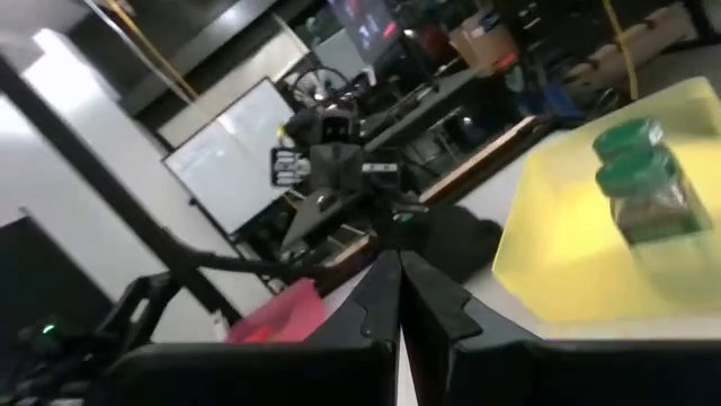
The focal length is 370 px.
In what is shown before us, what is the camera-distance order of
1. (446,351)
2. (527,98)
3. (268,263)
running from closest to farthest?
1. (446,351)
2. (268,263)
3. (527,98)

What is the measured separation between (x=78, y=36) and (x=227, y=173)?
1.78 m

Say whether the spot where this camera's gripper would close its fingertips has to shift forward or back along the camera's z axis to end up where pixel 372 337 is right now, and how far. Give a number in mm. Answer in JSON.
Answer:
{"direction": "back", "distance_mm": 50}

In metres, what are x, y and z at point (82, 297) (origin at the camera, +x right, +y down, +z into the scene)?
(-1.649, 0.534, 2.093)

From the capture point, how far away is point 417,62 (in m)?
1.32

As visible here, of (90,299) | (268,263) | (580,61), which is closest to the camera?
(268,263)

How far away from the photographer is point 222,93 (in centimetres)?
335.5

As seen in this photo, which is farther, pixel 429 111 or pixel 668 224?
pixel 429 111

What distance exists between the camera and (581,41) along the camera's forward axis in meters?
2.52

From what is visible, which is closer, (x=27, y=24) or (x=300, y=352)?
(x=300, y=352)

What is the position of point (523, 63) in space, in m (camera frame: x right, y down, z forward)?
(1.034, -0.934, 2.404)

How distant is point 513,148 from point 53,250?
8.551ft

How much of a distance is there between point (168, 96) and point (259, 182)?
46.15 inches

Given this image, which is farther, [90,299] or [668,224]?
[90,299]

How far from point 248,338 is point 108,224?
2.40 metres

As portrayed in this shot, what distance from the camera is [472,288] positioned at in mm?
435

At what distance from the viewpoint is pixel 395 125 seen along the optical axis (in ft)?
3.64

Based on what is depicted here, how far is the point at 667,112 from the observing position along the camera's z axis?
1.294 feet

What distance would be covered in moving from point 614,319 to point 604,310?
0.01 meters

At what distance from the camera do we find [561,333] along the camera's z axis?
1.006ft

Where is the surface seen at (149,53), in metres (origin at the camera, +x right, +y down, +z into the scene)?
(-1.967, -1.365, 3.263)

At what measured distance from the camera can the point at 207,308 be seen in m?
0.72

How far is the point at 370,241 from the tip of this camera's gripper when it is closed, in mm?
663

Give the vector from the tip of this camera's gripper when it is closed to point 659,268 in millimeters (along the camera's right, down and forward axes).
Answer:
(183, 24, 130)

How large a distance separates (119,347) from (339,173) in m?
0.65

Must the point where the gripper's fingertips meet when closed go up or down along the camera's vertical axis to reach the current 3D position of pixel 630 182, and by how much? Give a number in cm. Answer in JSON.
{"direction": "up", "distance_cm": 3.3}

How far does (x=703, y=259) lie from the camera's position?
0.733 ft
